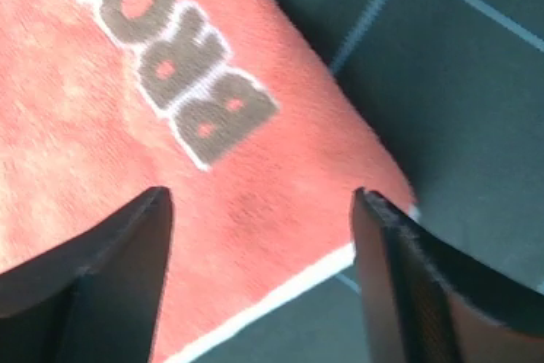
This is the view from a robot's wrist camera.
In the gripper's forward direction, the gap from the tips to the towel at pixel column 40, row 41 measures 81 mm.
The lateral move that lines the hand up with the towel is 84 mm left.
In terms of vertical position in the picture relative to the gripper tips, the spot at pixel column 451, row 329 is further down.
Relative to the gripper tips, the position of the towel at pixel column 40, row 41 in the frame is higher.
